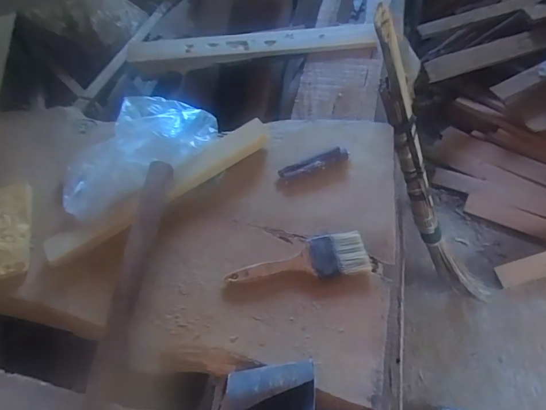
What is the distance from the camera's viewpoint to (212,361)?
49.4cm

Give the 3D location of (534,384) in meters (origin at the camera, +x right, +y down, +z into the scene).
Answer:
(0.787, 0.539, 1.209)

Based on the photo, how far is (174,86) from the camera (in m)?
0.819

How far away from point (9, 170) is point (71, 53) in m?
0.468

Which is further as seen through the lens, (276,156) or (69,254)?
(276,156)

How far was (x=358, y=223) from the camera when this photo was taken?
56.2cm

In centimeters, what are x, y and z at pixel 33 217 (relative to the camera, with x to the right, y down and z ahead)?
(-35.0, 1.8, 58.6)

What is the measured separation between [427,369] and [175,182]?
40.56 inches

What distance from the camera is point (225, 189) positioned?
23.10 inches

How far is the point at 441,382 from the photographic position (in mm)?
1207

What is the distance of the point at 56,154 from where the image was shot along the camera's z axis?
0.647 meters

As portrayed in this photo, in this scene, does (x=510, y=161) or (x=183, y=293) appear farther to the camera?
(x=510, y=161)

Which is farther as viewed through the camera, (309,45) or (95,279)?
(309,45)

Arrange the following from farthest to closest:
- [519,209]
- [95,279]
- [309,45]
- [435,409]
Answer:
[519,209]
[435,409]
[309,45]
[95,279]

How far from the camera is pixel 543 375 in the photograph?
122.3cm

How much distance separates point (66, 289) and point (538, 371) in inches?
53.08

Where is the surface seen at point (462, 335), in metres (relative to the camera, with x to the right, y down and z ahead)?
(0.595, 0.410, 1.263)

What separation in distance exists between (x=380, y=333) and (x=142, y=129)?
0.423 m

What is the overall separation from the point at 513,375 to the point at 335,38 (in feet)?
3.727

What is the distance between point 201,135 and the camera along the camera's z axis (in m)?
0.610

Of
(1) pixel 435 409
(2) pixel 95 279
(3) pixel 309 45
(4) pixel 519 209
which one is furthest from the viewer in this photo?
(4) pixel 519 209

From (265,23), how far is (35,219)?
2.253 feet

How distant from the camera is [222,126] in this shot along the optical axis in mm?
960
